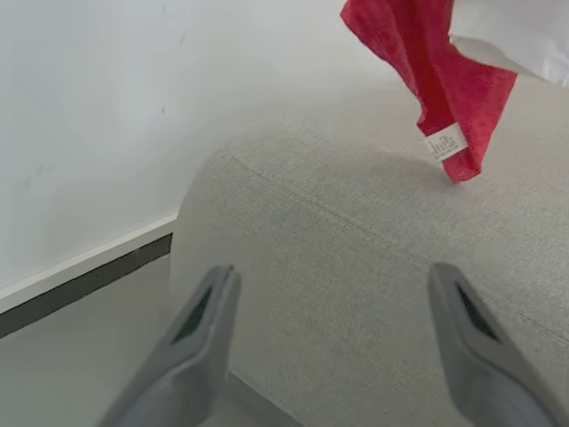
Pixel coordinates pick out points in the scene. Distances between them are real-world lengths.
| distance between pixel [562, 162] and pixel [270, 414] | 0.428 m |
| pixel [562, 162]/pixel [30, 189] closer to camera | Pixel [562, 162] |
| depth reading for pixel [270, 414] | 0.508 m |
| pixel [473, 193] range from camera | 0.409 m |
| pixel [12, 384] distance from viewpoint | 0.574 m |
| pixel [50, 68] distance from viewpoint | 0.534 m |
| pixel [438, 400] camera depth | 0.350 m |
